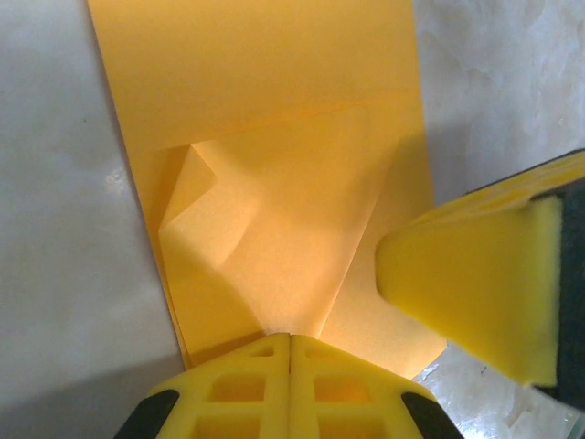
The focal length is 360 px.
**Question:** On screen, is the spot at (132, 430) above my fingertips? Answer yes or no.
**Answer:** No

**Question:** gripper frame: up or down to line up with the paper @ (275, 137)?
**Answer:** Up

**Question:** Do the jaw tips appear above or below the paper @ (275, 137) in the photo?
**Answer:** Below

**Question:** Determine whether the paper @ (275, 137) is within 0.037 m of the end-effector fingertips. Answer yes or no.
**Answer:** No

